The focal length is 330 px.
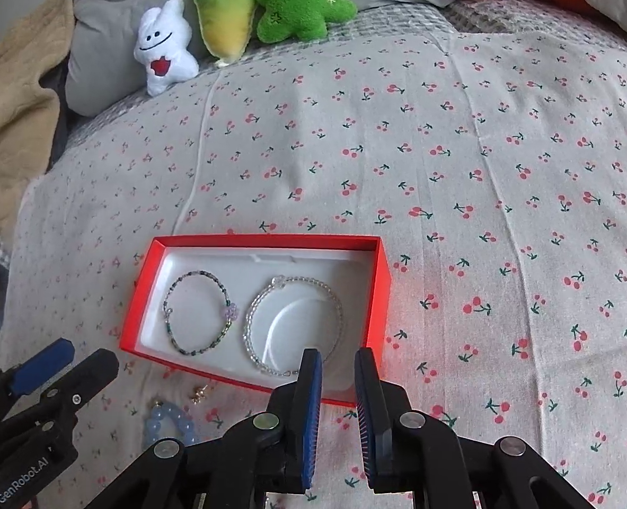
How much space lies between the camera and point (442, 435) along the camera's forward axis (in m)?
0.06

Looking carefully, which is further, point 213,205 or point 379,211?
point 213,205

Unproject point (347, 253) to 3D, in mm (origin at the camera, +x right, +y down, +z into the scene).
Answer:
(20, -1, 193)

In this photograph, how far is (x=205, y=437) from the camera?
0.20 metres

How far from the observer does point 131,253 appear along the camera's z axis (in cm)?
31.7

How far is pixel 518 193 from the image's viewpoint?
0.23 m

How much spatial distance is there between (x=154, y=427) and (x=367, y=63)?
1.352ft

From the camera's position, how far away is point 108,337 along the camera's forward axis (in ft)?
0.89

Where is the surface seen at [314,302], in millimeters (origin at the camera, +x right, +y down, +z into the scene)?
(0, 29, 196)

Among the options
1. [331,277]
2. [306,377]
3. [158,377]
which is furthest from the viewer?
[158,377]

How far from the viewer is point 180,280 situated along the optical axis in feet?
0.74

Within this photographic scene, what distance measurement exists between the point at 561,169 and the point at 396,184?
156 millimetres

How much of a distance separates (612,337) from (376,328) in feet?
0.56

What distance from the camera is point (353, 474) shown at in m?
0.16

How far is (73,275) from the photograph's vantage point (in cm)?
34.6

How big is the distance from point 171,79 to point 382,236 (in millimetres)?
509

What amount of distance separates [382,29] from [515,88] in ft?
0.82

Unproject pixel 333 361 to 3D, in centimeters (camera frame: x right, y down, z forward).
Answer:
(1.0, 5.9, 17.4)

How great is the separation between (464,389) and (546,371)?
56 millimetres

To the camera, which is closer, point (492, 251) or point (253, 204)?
point (492, 251)

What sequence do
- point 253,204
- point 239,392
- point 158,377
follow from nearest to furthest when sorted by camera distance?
1. point 239,392
2. point 158,377
3. point 253,204

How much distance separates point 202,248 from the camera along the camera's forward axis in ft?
0.77
